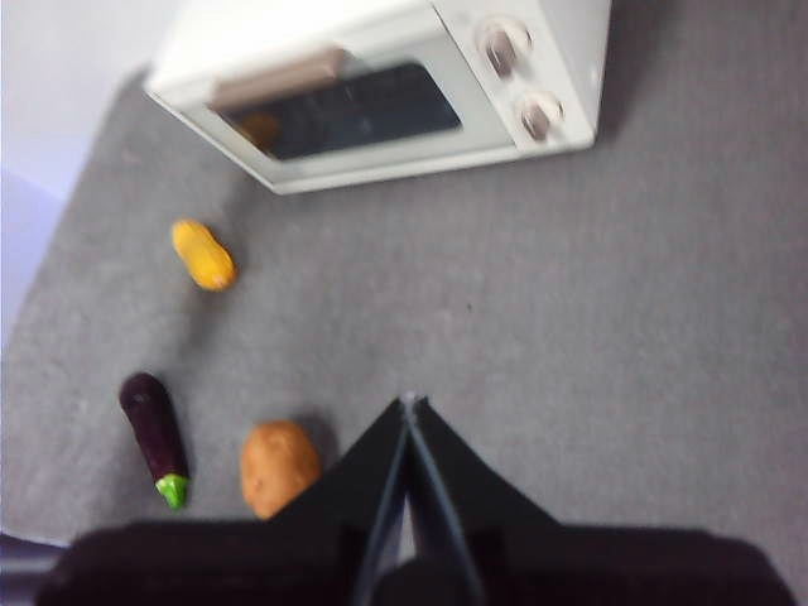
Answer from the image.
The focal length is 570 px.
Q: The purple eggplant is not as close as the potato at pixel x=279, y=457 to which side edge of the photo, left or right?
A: right
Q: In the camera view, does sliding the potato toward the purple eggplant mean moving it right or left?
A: left
